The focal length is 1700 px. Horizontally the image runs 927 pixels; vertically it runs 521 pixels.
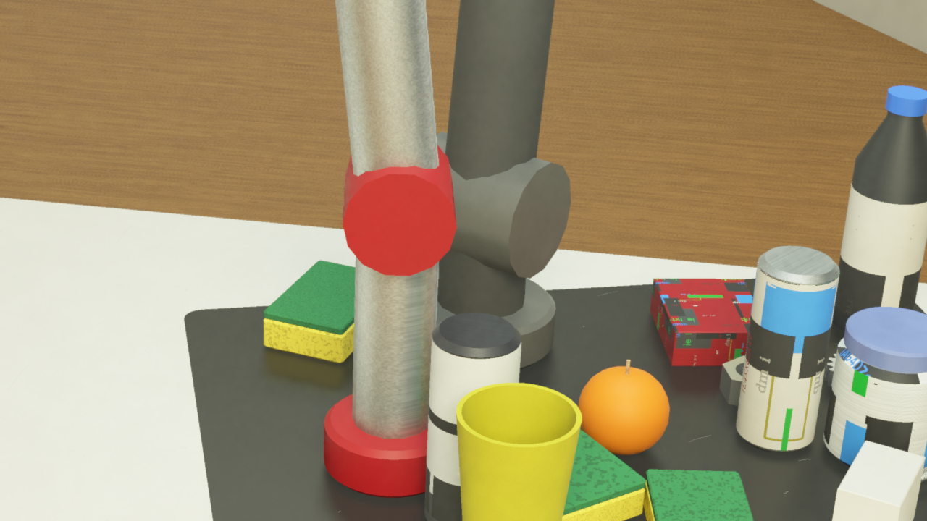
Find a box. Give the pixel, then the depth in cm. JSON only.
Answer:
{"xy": [702, 319], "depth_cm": 125.9}

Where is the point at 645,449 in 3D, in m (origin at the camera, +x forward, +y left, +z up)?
(1.124, -0.120, -0.125)

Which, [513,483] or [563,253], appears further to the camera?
[563,253]

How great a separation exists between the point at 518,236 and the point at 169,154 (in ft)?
9.13

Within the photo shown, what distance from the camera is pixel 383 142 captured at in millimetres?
990

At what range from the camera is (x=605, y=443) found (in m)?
1.12

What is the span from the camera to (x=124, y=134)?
396.6 centimetres

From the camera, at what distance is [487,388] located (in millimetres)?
985

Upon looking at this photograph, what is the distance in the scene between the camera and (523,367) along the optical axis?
1234 mm

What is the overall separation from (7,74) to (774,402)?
3494 millimetres

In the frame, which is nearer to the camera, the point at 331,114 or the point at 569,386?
the point at 569,386

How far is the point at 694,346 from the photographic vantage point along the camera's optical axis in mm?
1246

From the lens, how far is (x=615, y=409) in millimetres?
1107

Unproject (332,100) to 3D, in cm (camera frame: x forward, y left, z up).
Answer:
(423.4, 32.5, 39.9)

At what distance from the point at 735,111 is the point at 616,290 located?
9.888 feet

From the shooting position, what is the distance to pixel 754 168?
155.46 inches

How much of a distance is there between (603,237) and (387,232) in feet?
8.47

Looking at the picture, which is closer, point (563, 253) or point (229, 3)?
point (563, 253)
